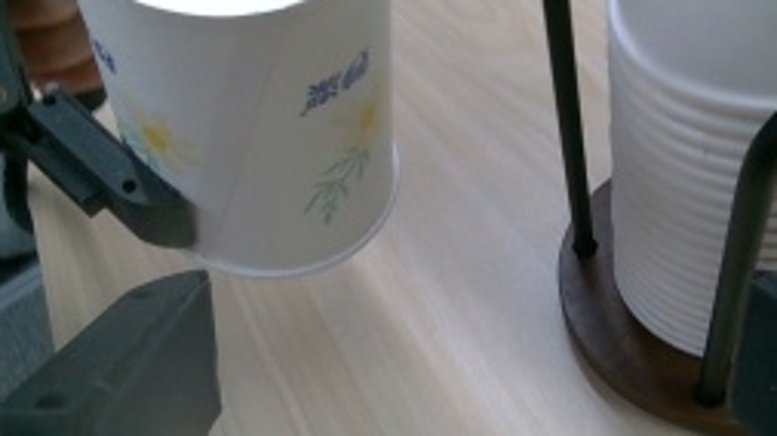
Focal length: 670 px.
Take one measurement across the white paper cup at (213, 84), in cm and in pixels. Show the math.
Actual span ≈ 5.2 cm
Opposite edges: (110, 87), (389, 80)
Span in the image = sqrt((389 - 110)^2 + (87 - 80)^2) = 279 px
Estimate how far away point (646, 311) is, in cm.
20.2
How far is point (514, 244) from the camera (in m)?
0.26
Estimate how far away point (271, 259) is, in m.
0.16
